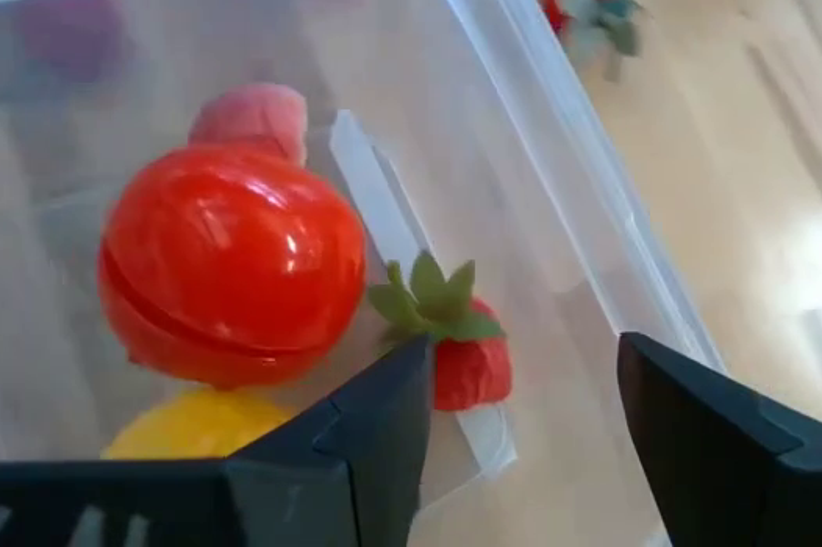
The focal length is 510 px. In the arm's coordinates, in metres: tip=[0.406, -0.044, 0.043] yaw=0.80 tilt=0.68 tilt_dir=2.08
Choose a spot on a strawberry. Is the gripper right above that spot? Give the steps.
Strawberry: at (466, 360)
Where the gripper would land: (492, 368)
Error right in the picture ≈ -0.008 m
Error up in the picture ≈ 0.002 m
Picture right, in the arm's axes = (cos(yaw), sin(yaw)) = (cos(0.80), sin(0.80)) = (0.697, 0.717)
Picture up, in the arm's axes = (-sin(yaw), cos(yaw)) = (-0.717, 0.697)
Move = error right × picture right + error up × picture up = -0.008 × (0.697, 0.717) + 0.002 × (-0.717, 0.697) = (-0.007, -0.004) m
New position = tip + move = (0.406, -0.044) + (-0.007, -0.004) = (0.399, -0.048) m
Distance to move = √((-0.007)² + (-0.004)²) = 0.008 m
Lined up (within 0.02 m)? 0.008 < 0.02, so yes
